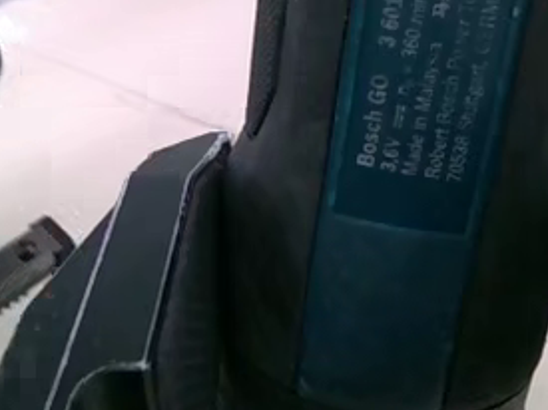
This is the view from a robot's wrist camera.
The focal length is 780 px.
Operator: Tell me how far into the scene the spot at column 230, row 329 sits, measured from the camera. (Unit: mm)
Robot: Looking through the camera, the spot at column 230, row 329 is about 85 mm away.
Operator: Depth estimate for the spot at column 164, row 154, please. (Unit: mm)
Robot: The estimated depth of the spot at column 164, row 154 from the camera is 85 mm.
Operator: Which of these is closer to the viewer: the spot at column 122, row 78 or the spot at column 301, row 233?
Robot: Between the spot at column 122, row 78 and the spot at column 301, row 233, the one closer to the camera is the spot at column 301, row 233.
Operator: What depth would a depth sensor at the camera report for the spot at column 140, row 207 in mm?
Robot: The range from the camera to the spot at column 140, row 207 is 75 mm.
Operator: Tell me the distance from the viewpoint to the spot at column 289, row 164. (Unit: mm)
Robot: From the look of it, the spot at column 289, row 164 is 72 mm from the camera.
